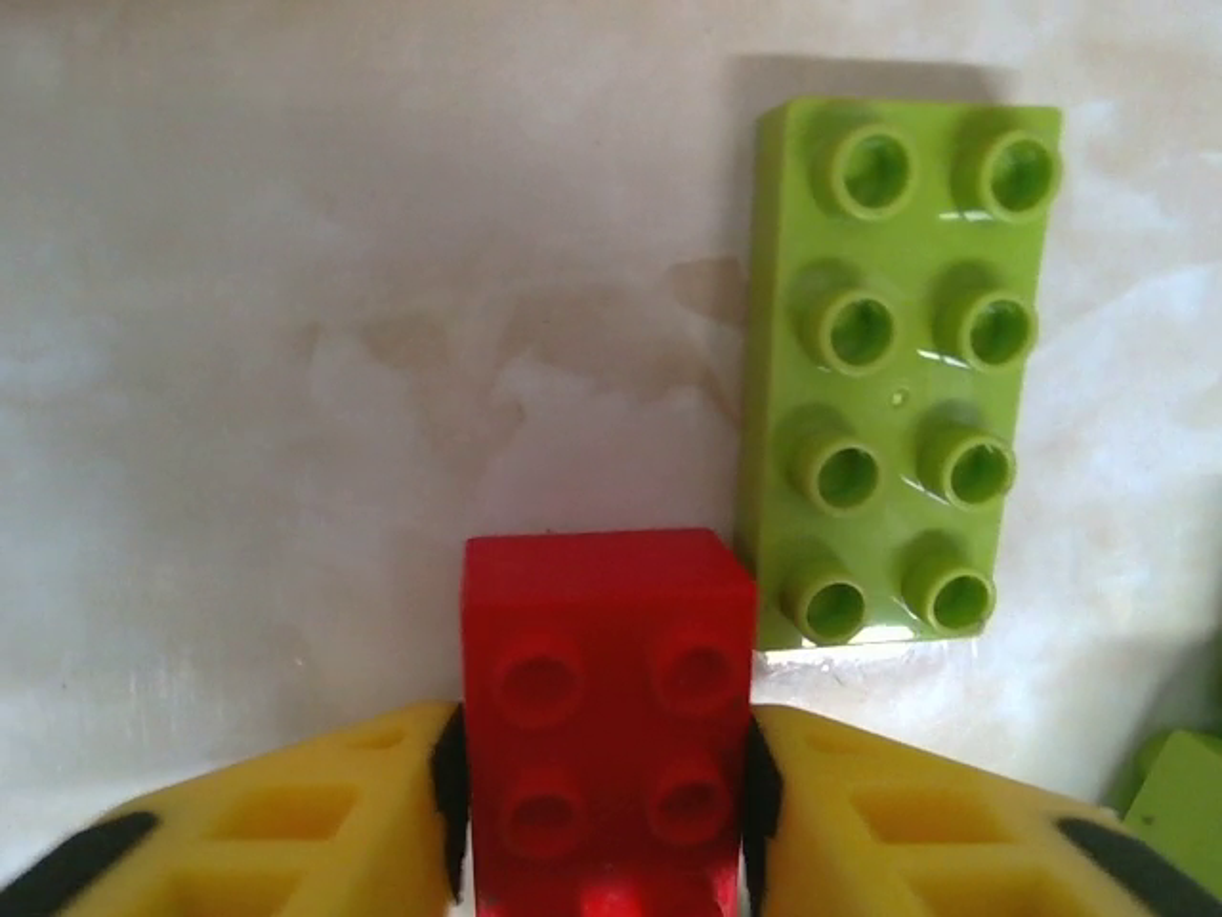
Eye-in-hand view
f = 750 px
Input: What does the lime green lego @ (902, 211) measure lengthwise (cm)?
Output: I'd say 6.1 centimetres.
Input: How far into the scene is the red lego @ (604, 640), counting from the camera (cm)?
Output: The red lego @ (604, 640) sits about 8.0 centimetres away.
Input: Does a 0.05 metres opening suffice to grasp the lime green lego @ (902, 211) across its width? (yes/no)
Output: Yes
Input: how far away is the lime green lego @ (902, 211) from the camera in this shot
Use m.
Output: Estimated at 0.080 metres.
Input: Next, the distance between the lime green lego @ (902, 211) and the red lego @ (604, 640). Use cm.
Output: About 5.6 centimetres, straight-line.
